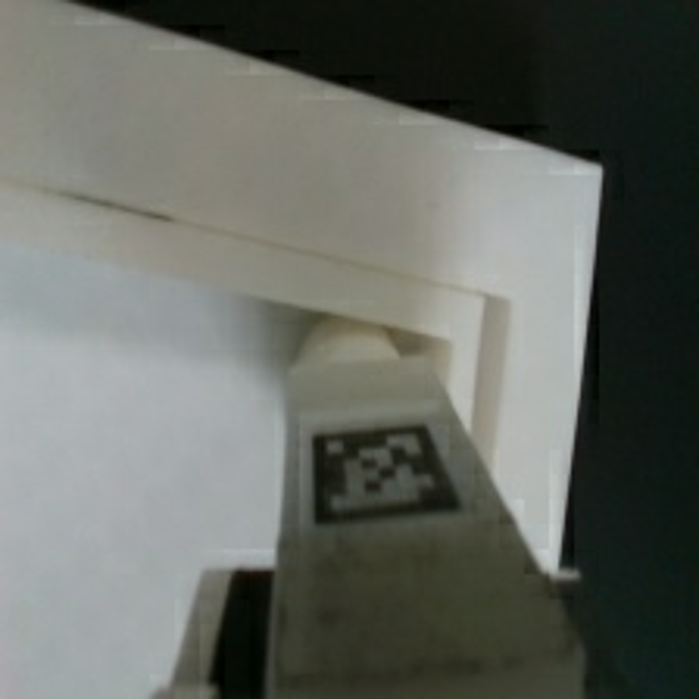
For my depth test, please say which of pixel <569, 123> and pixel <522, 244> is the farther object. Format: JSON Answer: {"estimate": "pixel <569, 123>"}
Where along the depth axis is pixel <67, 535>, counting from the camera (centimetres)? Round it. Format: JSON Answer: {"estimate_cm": 13}
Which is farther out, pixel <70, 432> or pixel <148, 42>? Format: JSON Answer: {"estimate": "pixel <70, 432>"}
